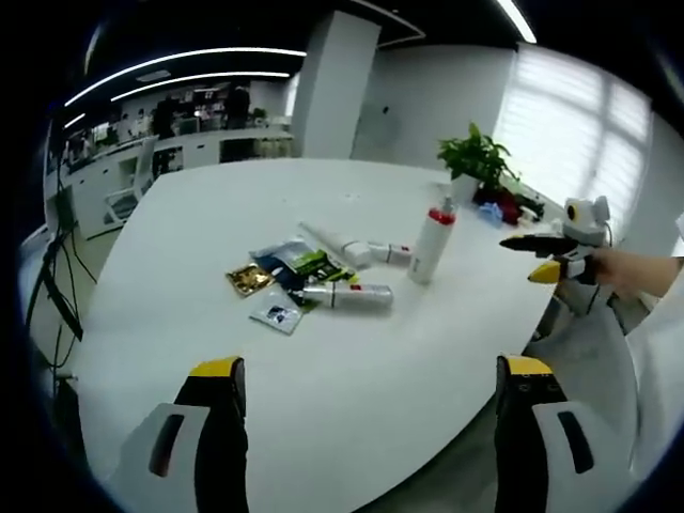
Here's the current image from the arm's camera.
Hooking the potted plant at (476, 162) and towing it leftward across the picture would take it which way, away from the centre or toward the centre? Format: JSON
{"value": "toward the centre"}
A robot reported the white bottle at (438, 227) as the less distant object compared with the potted plant. Was that report accurate? Format: JSON
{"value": "yes"}
Suppose you list the objects from nearest to farthest relative to the camera. Is the potted plant listed later than the white bottle at (438, 227)? Format: JSON
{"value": "yes"}
